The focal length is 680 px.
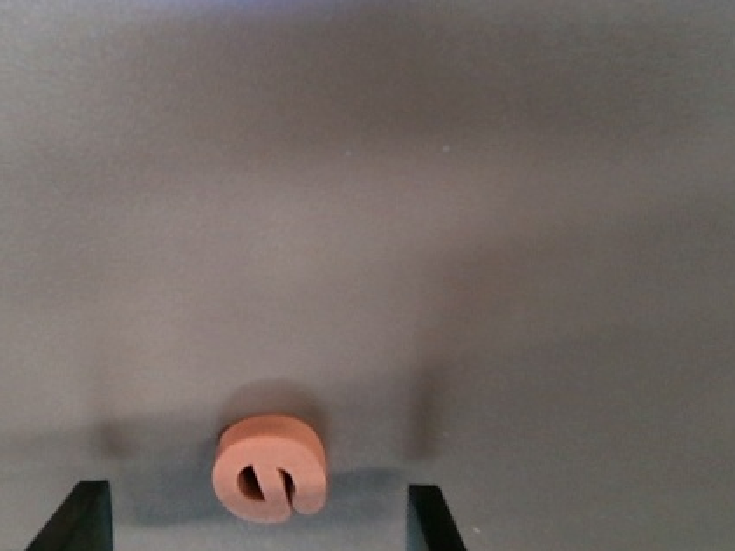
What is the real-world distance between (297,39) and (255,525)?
11.4 cm

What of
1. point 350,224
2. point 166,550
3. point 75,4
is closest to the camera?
point 75,4

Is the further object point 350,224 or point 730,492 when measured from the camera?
point 730,492

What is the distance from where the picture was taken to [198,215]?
5.13 inches

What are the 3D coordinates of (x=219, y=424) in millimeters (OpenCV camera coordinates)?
(-34, 34, 151)

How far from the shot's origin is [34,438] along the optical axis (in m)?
0.148

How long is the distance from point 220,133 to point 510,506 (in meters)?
0.111

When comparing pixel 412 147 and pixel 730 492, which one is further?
pixel 730 492

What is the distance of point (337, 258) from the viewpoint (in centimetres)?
13.6

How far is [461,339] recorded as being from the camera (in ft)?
0.481

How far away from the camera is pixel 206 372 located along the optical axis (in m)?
0.145

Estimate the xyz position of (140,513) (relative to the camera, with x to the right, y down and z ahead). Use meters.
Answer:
(-0.055, 0.058, 0.159)

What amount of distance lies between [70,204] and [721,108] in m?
0.125

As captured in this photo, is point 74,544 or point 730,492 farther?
point 730,492

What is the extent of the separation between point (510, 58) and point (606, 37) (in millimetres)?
17

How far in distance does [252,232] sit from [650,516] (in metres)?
0.120

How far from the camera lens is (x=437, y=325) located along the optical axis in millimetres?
145

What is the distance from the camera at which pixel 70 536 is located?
0.126 metres

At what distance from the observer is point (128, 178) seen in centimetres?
12.6

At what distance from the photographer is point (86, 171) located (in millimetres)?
125

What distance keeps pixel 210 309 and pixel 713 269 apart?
0.340 feet

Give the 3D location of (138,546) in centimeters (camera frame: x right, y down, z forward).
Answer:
(-5.7, 6.8, 16.4)

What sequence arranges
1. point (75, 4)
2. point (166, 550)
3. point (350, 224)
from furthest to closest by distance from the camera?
point (166, 550) > point (350, 224) > point (75, 4)
